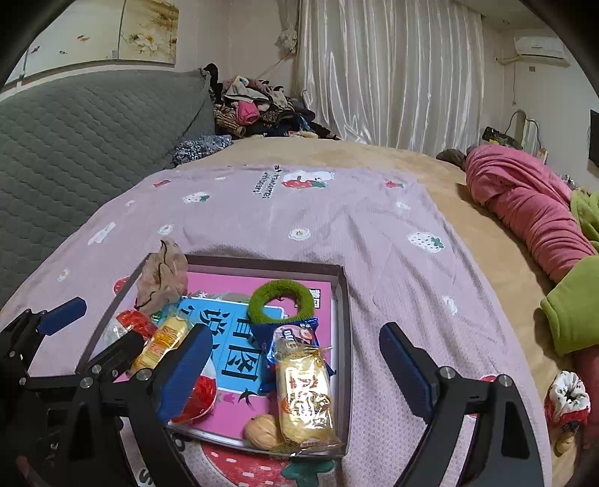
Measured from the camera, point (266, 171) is 67.3 cm away.
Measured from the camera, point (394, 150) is 114.8 cm away.
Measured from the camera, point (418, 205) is 49.8 cm away.
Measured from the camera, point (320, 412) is 14.3 cm away.
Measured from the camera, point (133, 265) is 33.1 cm away.
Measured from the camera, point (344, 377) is 19.6 cm away.
